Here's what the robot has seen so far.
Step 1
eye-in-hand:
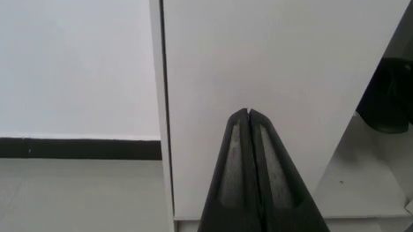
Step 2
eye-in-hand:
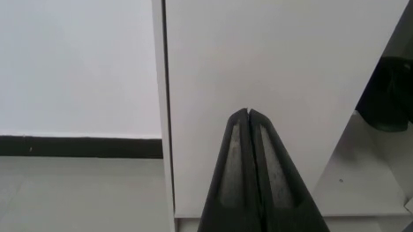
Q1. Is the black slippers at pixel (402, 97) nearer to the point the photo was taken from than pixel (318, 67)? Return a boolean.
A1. False

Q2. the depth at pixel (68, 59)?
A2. 0.441 m

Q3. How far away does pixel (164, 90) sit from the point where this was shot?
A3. 0.228 m

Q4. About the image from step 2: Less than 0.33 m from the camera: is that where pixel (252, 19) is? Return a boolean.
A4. True

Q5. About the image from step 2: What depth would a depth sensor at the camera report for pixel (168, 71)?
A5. 0.218 m

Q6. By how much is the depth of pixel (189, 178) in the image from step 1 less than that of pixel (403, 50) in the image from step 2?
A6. 0.131 m

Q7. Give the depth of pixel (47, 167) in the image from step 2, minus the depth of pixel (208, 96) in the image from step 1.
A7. 0.308 m

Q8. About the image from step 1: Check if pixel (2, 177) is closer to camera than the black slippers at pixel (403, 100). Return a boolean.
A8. False

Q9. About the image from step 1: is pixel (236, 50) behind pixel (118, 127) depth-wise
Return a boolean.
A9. False

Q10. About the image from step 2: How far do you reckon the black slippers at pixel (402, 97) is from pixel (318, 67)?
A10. 0.179 m

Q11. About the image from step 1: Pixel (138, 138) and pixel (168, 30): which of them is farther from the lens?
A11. Pixel (138, 138)

